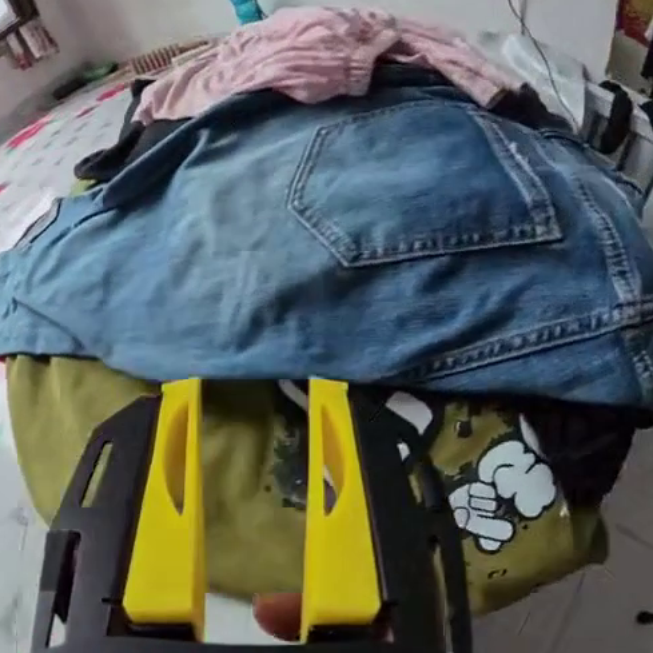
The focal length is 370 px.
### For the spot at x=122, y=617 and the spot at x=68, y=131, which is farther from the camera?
The spot at x=68, y=131

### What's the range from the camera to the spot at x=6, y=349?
35.8 cm

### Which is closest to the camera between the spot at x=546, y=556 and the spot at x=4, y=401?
The spot at x=546, y=556

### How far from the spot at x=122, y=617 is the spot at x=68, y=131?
133.5 cm

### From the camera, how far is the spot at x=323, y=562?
6.2 cm

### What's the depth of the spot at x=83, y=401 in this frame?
31.8 cm

